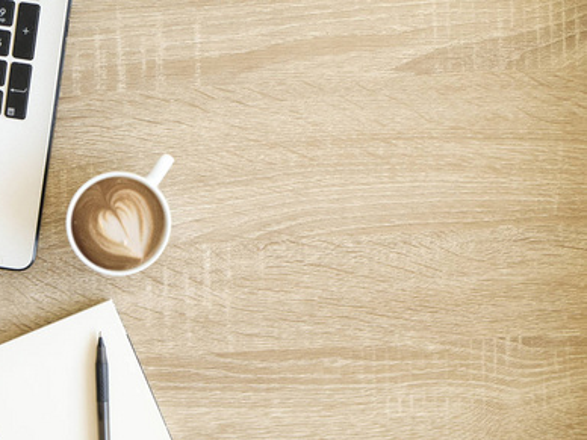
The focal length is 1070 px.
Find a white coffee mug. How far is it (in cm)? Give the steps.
Position in the image: (149, 185)
Edge pixels: (86, 265), (171, 158)
Apparent size = sqrt((171 - 86)**2 + (265 - 158)**2) = 137 px
Physical size ~ 9.0 cm
Depth = focal length * physical size / apparent size = 1070 * 9.0 / 137 = 70.3 cm
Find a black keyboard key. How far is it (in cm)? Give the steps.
Position in the image: (18, 91)
Edge pixels: (15, 117), (21, 64)
Apparent size = sqrt((21 - 15)**2 + (117 - 64)**2) = 53 px
Physical size ~ 3.5 cm
Depth = focal length * physical size / apparent size = 1070 * 3.5 / 53 = 70.7 cm
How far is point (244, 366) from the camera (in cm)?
74.5
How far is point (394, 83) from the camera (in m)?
0.745
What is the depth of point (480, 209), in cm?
75.1
